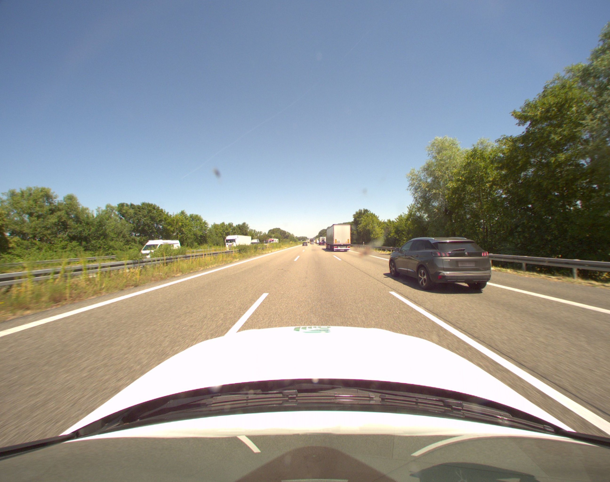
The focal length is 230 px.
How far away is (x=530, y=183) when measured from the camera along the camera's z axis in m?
13.2

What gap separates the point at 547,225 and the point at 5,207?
47885 millimetres

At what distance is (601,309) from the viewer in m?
4.87

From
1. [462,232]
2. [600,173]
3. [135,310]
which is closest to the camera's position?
[135,310]

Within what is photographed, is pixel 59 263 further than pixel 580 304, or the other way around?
pixel 59 263

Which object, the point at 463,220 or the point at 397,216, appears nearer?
the point at 463,220

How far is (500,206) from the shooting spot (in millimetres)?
15170

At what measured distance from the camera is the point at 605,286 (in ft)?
23.7

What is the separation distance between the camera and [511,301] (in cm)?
560

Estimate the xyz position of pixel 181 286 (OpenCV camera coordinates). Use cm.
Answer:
(-449, 161, 801)

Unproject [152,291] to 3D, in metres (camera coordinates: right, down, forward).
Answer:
(-4.91, 1.61, 7.13)

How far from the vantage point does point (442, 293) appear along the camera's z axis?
19.8ft

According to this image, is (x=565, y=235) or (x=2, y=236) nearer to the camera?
(x=565, y=235)

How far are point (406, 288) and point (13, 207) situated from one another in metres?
41.1

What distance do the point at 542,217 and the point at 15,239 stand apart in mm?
45984

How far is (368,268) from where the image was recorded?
1239cm

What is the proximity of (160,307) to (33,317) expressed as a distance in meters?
2.31

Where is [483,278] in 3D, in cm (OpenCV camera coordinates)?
(410, 90, 537)

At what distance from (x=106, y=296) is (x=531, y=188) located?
19776 mm

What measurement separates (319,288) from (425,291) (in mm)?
3149

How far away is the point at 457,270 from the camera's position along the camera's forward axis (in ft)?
18.5

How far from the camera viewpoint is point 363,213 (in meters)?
61.5

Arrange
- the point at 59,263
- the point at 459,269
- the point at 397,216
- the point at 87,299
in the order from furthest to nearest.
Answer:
the point at 397,216 > the point at 59,263 > the point at 87,299 > the point at 459,269
